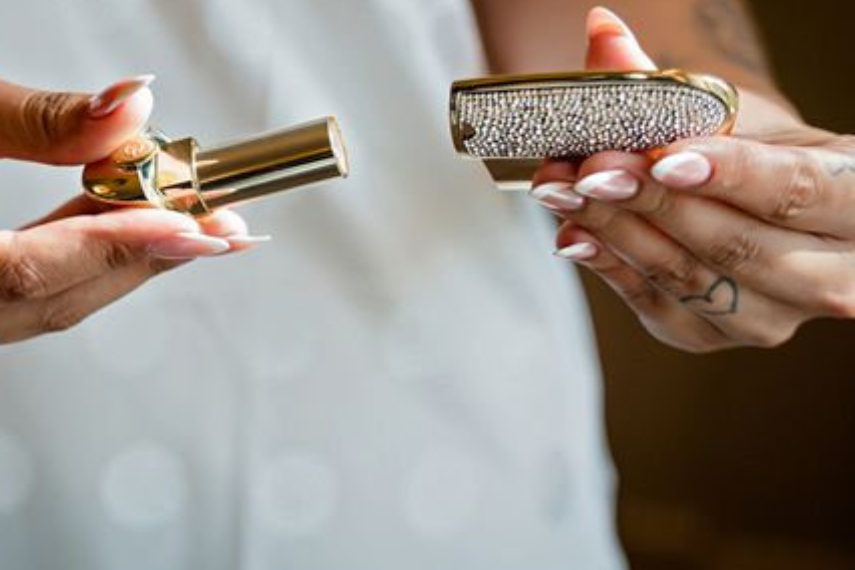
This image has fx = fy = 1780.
point-to-point distance the spot at pixel (261,420)–the rhinestone lipstick case seen at (581,115) - 26cm
Euclidean the spot at pixel (145,51)–the spot at pixel (488,354) - 18cm
lens-to-rhinestone lipstick case distance - 47cm
depth to the spot at pixel (261,420) - 69cm
the spot at pixel (488,354) observed depth - 70cm
the spot at pixel (89,364) depth - 68cm
the spot at pixel (145,51) distance from viewpoint - 67cm
